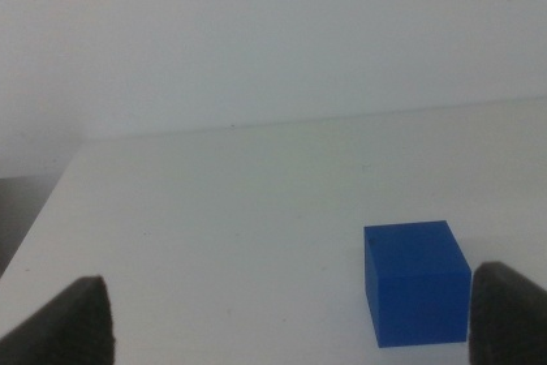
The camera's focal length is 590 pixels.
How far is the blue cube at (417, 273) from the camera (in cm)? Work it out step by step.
Real size ≈ 7.1 cm
Opposite edges: (414, 224), (422, 345)
Size in pixels = √((422 - 414)² + (345 - 224)²) = 121 px
Depth = focal length × real size / size in pixels = 590 × 7.1 / 121 = 34.6 cm
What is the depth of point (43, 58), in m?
0.615
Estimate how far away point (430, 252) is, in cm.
34.1
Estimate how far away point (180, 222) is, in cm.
49.6
